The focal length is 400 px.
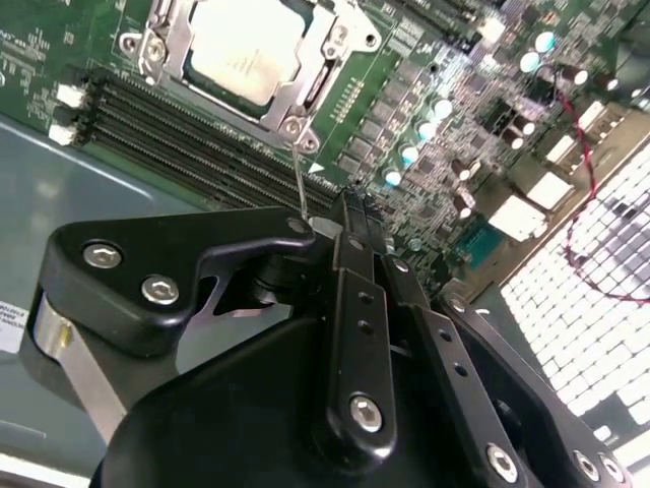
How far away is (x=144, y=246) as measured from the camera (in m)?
0.078

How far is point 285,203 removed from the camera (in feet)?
0.727

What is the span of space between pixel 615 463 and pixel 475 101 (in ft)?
0.523

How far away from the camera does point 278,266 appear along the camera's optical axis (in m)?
0.106

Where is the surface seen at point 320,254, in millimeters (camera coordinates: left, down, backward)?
(1, 4, -115)

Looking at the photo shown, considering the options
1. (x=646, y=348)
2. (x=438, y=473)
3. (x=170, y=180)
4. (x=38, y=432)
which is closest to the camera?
(x=438, y=473)

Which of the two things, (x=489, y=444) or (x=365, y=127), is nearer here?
(x=489, y=444)

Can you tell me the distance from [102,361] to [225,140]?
0.155m

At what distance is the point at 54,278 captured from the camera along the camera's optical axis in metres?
0.068

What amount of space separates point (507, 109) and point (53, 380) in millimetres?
201

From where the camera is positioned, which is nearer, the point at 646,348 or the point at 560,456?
the point at 560,456

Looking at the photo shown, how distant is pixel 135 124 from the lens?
0.652 feet

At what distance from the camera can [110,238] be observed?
0.076 meters

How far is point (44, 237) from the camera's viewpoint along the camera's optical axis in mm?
159

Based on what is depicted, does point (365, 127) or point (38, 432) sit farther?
point (365, 127)

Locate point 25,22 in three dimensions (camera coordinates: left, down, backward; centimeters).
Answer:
(13.3, -9.8, -17.8)

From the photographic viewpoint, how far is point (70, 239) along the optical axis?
7.1 centimetres

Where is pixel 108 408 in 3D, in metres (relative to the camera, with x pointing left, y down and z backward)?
(0.035, 0.027, -0.065)

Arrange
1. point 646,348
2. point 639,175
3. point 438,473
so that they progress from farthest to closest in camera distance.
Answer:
point 639,175 → point 646,348 → point 438,473

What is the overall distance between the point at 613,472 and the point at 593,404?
0.072 m

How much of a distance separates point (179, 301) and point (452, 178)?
0.581 ft

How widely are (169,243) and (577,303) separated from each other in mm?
158

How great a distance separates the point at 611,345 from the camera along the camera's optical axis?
0.142m
